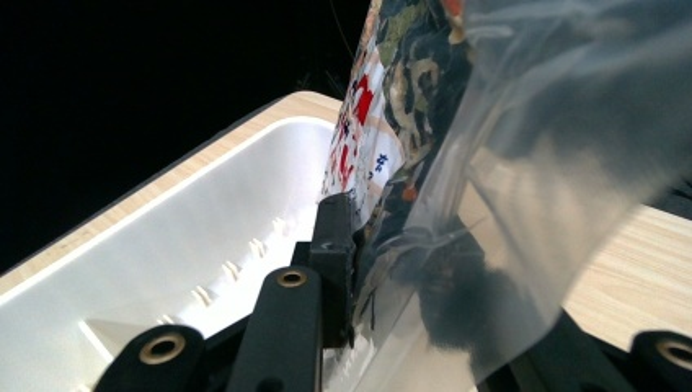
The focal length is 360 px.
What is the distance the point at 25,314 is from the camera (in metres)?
0.168

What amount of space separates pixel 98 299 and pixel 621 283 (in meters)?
0.343

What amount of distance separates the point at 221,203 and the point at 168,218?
0.037 meters

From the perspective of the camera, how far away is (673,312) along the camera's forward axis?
0.238 m

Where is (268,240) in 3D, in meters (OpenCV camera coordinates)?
(-0.062, 0.036, 0.284)

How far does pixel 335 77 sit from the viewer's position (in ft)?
4.294

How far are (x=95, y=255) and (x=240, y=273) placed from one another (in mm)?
99

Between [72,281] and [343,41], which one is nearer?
[72,281]

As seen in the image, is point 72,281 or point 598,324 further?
point 598,324

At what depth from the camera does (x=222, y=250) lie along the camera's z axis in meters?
0.258

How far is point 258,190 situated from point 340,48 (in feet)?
3.578

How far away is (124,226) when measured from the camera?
195 mm

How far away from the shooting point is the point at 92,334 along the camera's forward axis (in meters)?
0.195

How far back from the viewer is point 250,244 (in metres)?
0.275

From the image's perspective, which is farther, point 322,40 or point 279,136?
point 322,40

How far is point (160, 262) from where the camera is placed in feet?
0.722

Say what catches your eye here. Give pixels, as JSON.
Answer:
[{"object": "plastic bag", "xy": [456, 164]}]

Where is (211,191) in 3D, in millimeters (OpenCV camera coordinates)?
(-89, -2, 236)
